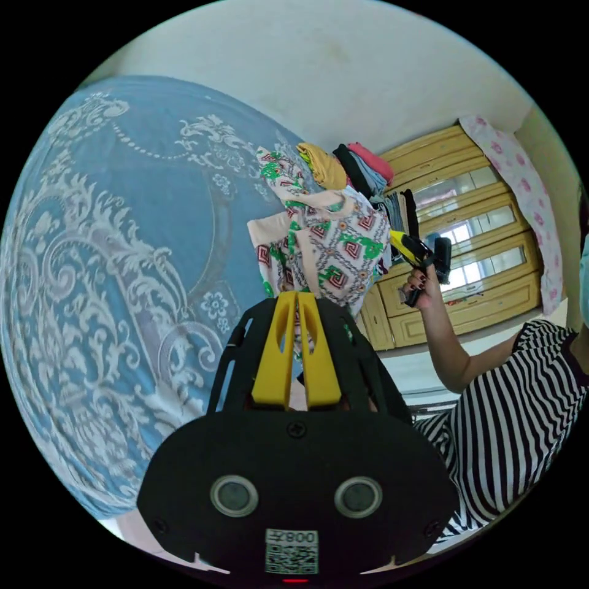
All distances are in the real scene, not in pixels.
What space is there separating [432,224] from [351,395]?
4.851 feet

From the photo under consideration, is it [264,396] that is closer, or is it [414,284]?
[264,396]

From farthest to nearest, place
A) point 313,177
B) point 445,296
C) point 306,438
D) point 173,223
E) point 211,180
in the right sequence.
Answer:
point 445,296 → point 313,177 → point 211,180 → point 173,223 → point 306,438

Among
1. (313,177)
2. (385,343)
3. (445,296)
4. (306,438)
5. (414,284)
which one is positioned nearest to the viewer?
(306,438)

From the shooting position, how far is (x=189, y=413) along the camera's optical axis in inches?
5.51

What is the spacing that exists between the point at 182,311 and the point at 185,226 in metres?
0.12

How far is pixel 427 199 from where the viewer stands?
93.0 cm

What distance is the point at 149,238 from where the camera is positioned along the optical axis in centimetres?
15.4

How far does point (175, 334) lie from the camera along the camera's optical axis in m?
0.16

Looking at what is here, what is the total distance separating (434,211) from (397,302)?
0.79 meters

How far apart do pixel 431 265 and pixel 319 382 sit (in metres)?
0.36

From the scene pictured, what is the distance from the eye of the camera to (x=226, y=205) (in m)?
0.26

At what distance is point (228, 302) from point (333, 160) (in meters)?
0.91

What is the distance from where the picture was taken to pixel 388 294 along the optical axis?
1337 mm

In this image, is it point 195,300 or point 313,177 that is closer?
point 195,300

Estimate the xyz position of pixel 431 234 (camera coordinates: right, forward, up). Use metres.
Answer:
(1.015, 1.008, 0.493)

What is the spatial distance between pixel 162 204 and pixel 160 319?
0.515ft

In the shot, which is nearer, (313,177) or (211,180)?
(211,180)

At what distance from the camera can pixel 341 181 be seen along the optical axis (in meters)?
0.74

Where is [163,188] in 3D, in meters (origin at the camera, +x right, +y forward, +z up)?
(-0.192, 0.173, 0.160)

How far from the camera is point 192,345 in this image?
171mm

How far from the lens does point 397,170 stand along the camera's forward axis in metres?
0.96

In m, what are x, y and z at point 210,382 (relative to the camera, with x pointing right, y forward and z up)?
(-0.099, 0.171, -0.095)
